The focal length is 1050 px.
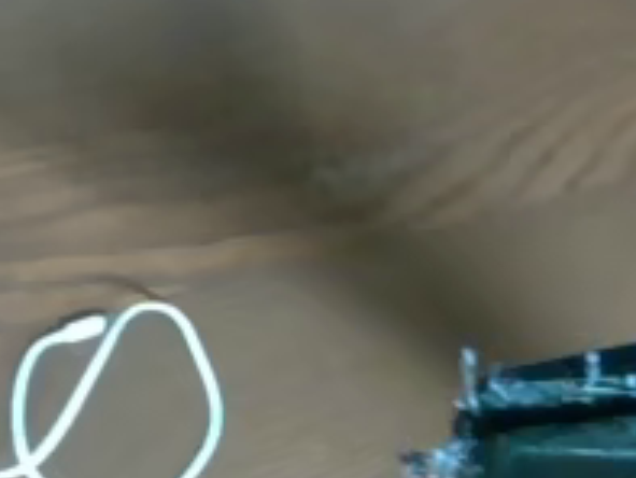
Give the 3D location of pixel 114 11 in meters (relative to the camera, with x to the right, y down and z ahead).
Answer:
(-0.114, -0.127, 0.570)

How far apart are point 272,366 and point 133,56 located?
18.3 centimetres

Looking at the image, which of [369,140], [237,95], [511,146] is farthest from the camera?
[511,146]

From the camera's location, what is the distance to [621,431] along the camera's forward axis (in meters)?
0.144

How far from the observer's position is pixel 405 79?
66.3 centimetres

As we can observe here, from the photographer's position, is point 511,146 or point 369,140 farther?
point 511,146

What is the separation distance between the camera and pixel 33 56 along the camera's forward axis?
0.533 meters

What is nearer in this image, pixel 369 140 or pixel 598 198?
pixel 369 140

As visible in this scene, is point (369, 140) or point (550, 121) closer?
point (369, 140)

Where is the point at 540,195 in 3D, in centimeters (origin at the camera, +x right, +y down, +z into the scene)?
(13.9, -2.9, 68.5)

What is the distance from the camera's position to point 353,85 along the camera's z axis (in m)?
0.639

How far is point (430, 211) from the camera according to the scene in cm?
63.4

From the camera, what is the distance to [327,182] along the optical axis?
602mm

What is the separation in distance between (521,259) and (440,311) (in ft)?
0.251

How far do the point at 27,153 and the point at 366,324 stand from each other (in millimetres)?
204

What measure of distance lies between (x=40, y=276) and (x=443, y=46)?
1.064 ft

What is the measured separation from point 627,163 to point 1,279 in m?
0.448

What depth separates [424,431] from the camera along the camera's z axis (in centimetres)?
57.5

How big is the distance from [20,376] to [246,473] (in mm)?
120

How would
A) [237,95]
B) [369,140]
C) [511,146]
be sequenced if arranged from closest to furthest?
[237,95] → [369,140] → [511,146]

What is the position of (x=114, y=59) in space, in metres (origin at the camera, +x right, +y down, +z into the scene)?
(-0.111, -0.097, 0.559)

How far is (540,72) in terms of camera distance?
2.393 ft

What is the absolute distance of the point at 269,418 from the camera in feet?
1.739
